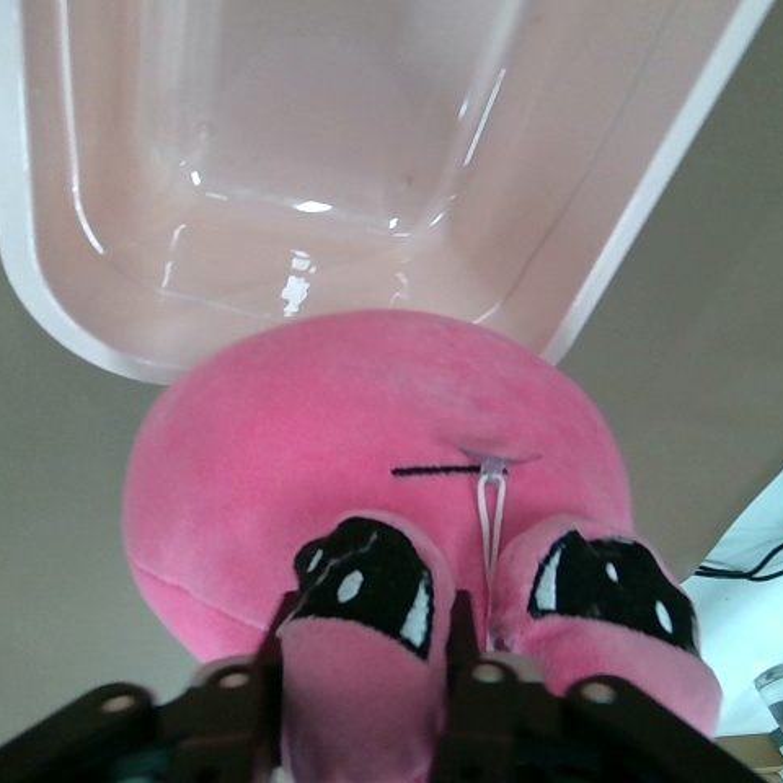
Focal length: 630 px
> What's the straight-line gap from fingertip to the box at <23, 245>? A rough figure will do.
176 mm
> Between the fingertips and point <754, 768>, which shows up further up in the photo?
the fingertips
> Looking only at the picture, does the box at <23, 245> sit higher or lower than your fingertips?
higher
